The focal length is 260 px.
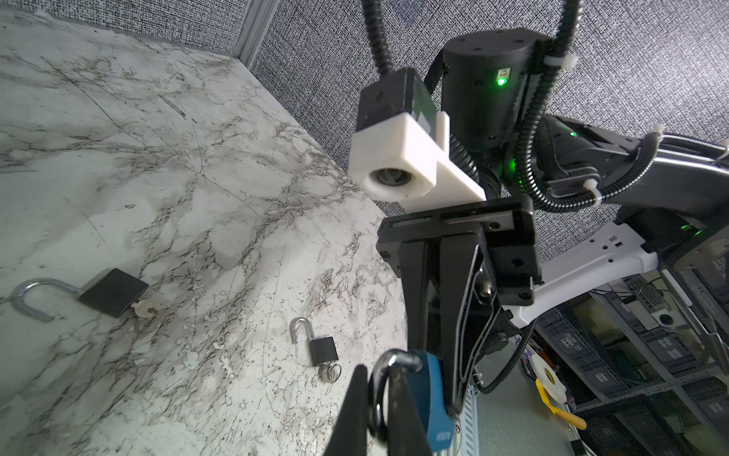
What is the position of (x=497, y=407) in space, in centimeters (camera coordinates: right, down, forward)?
(24.0, 31.9, 50.1)

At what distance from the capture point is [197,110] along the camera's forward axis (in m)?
0.423

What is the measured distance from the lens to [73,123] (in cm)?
27.9

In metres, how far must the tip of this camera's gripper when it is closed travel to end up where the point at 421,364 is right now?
0.034

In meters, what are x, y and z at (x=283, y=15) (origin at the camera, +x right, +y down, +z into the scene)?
(-0.228, -0.504, 0.628)

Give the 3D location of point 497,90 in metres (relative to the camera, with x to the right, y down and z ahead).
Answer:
(0.078, -0.086, 0.163)

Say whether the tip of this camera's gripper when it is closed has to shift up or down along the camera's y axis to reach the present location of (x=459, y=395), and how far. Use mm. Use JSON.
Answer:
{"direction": "down", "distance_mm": 24}

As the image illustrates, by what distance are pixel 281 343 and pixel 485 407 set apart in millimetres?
407

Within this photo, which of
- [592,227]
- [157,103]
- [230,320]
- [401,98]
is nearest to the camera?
[401,98]

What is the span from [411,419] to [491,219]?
115mm

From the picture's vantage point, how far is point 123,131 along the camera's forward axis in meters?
0.313

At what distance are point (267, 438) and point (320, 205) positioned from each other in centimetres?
35.5

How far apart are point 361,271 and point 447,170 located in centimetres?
36.2

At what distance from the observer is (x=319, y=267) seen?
404 mm

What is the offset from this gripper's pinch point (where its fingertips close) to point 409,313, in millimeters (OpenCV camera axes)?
(20, -8, 52)

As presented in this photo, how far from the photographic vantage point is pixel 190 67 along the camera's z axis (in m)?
0.476

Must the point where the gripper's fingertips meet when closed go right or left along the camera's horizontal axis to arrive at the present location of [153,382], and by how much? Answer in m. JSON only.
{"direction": "left", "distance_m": 0.178}

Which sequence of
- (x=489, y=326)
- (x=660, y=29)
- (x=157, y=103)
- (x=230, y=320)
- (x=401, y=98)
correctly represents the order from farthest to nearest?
(x=660, y=29) → (x=157, y=103) → (x=230, y=320) → (x=489, y=326) → (x=401, y=98)

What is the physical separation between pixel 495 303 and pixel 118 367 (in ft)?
0.938

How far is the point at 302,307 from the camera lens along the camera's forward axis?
1.114 ft

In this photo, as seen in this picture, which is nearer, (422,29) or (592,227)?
(422,29)

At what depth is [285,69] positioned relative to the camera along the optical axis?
0.675 m

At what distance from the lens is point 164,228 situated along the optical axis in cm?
27.9

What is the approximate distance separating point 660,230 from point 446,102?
344mm

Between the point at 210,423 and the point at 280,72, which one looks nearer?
the point at 210,423

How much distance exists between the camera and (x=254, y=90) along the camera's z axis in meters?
0.591
